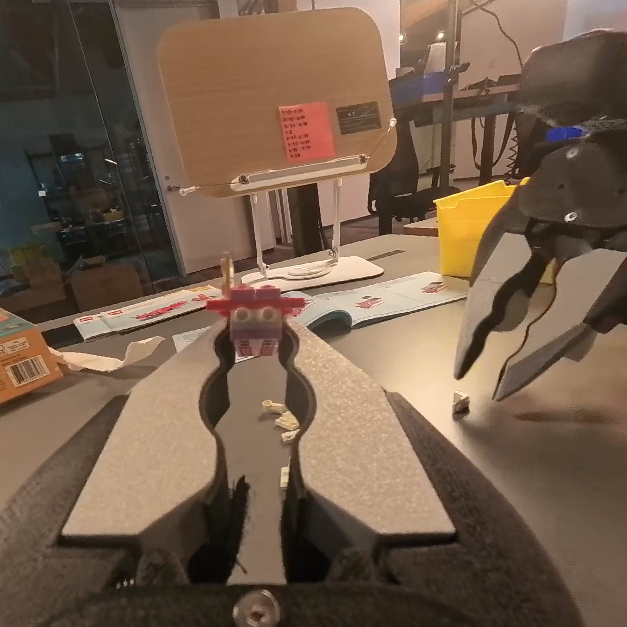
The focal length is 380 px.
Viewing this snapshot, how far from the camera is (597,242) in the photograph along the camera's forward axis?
0.817ft

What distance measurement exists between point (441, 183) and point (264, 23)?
0.658 meters

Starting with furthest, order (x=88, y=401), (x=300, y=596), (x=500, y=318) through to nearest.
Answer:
1. (x=88, y=401)
2. (x=500, y=318)
3. (x=300, y=596)

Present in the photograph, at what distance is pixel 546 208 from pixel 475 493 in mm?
241

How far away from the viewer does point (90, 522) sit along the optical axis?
5.6 centimetres

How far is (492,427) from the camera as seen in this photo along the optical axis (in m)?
0.251

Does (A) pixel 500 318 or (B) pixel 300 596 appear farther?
(A) pixel 500 318

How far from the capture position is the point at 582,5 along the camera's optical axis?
5961mm

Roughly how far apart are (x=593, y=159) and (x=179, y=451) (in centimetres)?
28.7

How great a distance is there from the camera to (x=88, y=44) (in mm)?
3458

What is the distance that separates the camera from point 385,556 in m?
0.060

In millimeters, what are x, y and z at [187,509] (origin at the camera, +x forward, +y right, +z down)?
(61, -23, 35)

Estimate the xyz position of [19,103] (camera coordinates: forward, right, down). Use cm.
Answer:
(363.3, -295.9, -205.4)

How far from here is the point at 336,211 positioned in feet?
2.261

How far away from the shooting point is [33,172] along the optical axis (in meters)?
3.767

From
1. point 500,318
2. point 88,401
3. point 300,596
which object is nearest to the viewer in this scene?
point 300,596

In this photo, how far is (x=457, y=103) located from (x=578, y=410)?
8.808 ft

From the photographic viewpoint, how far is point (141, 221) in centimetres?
400.6

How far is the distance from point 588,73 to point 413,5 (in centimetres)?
648.0

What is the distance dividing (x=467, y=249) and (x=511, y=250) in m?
0.277

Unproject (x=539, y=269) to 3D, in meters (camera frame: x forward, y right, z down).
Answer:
(0.275, 0.142, -0.024)
